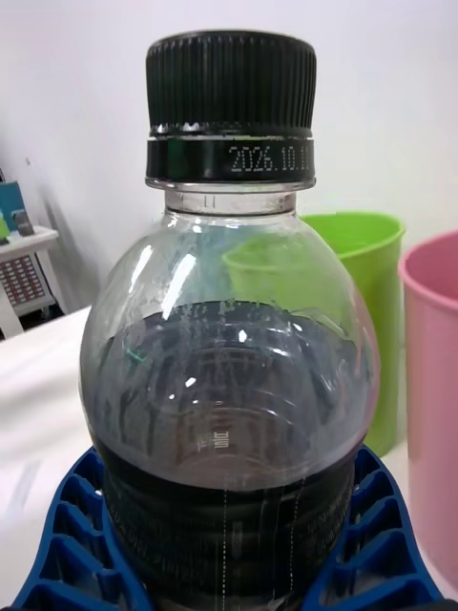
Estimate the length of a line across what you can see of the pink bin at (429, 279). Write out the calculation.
Real span: about 23.0 cm
Edges: (428, 242), (428, 554)
Apparent span = 554 - 242 = 312 px
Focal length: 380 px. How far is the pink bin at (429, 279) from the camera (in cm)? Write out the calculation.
Depth = focal length * real span / apparent span = 380 * 23.0 / 312 = 28.0 cm
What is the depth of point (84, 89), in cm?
108.8
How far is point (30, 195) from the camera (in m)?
2.266
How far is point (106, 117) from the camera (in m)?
1.045
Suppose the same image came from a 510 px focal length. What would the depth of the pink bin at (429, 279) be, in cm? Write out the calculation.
Depth = focal length * real span / apparent span = 510 * 23.0 / 312 = 37.6 cm
